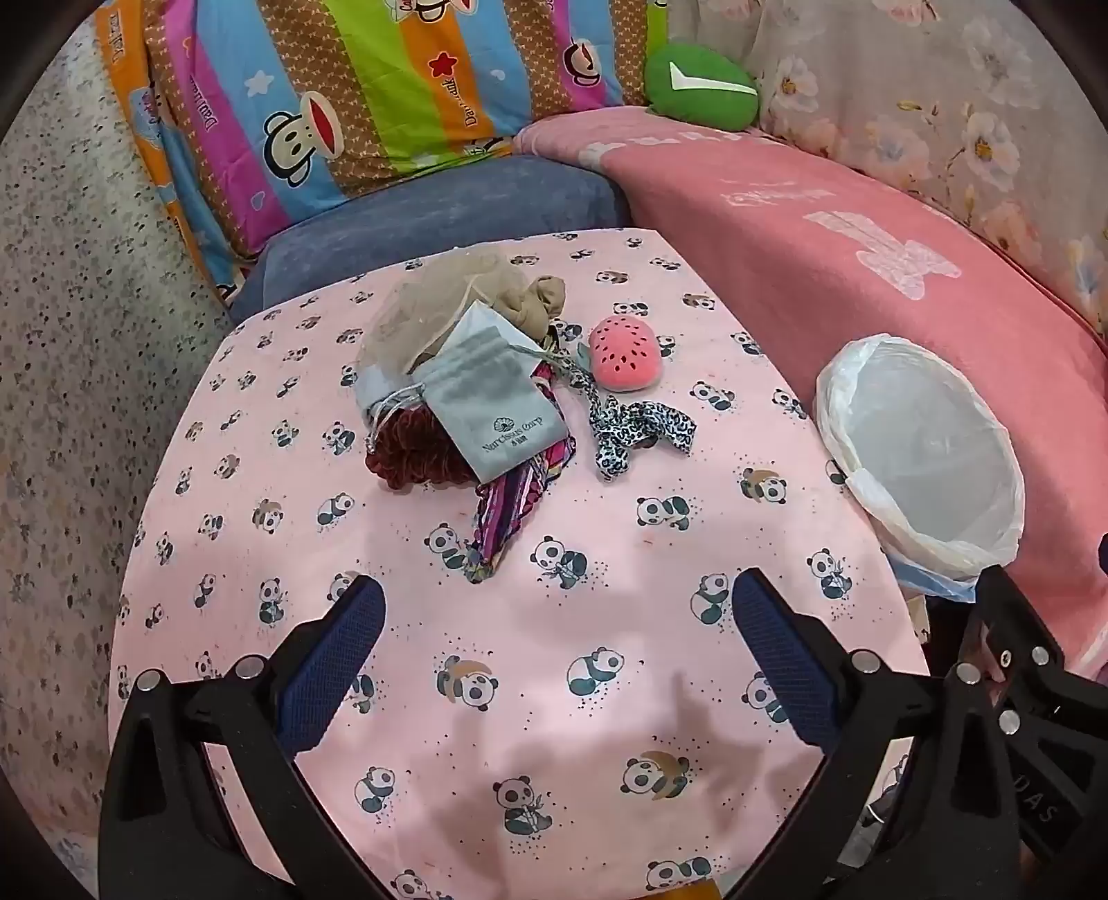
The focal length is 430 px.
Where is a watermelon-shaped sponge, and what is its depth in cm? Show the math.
Pixel: (624, 354)
Opposite edges: (590, 357), (658, 348)
Size in pixels = √((658 - 590)² + (357 - 348)²) = 69 px
Actual size ≈ 5.5 cm
Depth = focal length × actual size / size in pixels = 430 × 5.5 / 69 = 34.3 cm
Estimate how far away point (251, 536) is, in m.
0.278
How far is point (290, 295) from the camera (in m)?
0.566
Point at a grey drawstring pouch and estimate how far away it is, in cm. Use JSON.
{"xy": [494, 414], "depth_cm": 28.6}
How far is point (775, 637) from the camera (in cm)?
8.3
